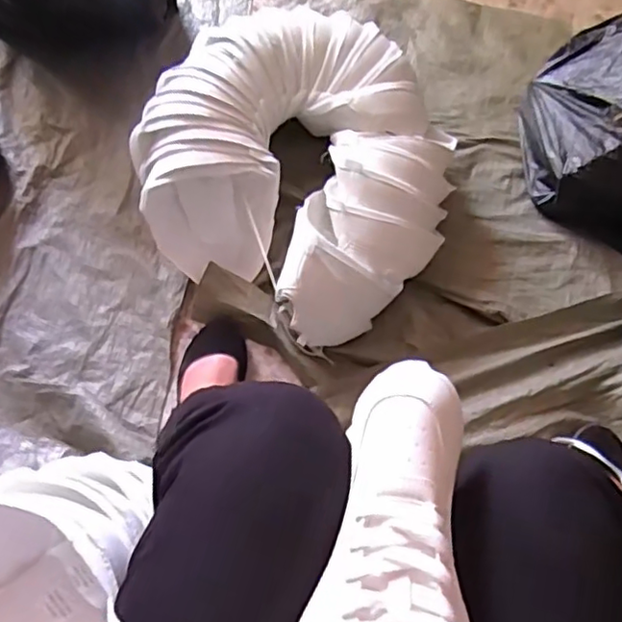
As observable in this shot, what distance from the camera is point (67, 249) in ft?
3.33

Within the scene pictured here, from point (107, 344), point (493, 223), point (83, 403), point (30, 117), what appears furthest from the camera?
point (30, 117)

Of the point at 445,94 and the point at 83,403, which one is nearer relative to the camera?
the point at 83,403

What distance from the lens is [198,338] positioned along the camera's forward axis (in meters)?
0.91

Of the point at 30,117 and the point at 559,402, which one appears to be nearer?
the point at 559,402

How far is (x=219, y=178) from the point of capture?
940 millimetres

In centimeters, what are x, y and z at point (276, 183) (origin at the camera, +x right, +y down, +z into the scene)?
(-5.2, -19.2, 95.3)

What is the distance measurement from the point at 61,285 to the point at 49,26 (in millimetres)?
458

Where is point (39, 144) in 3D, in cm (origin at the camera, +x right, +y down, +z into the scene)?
(-47.3, -29.0, 111.1)

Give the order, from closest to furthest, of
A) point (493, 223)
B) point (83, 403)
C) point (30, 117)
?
point (83, 403) → point (493, 223) → point (30, 117)

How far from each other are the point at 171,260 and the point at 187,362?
162 millimetres

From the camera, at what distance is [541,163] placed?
101.9 centimetres

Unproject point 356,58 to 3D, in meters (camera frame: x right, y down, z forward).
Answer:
(0.069, -0.388, 0.975)

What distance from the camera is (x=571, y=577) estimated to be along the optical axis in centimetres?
33.9

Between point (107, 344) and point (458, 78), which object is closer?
point (107, 344)

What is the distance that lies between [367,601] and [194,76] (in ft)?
2.81

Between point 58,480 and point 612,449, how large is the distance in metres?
0.67

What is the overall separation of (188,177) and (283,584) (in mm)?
714

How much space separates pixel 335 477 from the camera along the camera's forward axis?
0.36 metres

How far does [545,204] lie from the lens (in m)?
1.03

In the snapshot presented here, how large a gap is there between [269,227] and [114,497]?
51.6 cm

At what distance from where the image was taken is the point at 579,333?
91.6 centimetres

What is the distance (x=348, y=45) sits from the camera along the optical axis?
0.98 meters
